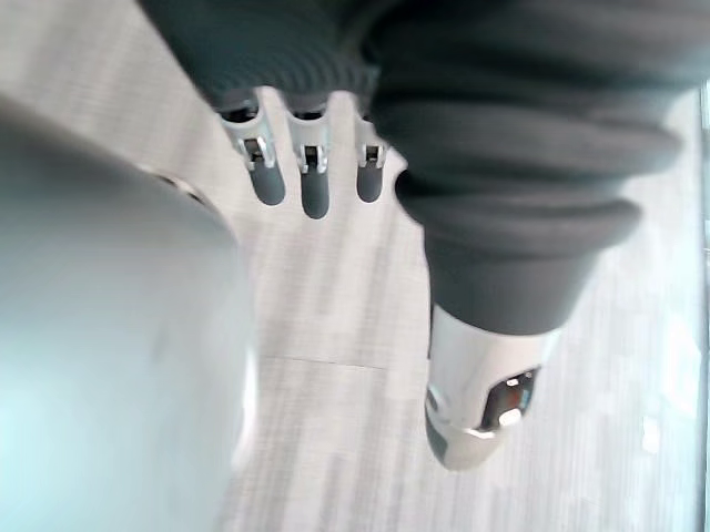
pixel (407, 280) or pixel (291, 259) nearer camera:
Pixel (291, 259).
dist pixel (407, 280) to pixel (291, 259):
11 in.
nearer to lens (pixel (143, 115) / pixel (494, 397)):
Pixel (494, 397).
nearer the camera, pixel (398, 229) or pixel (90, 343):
Pixel (90, 343).
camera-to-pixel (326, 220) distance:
26 in.
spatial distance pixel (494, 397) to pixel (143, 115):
25 in.
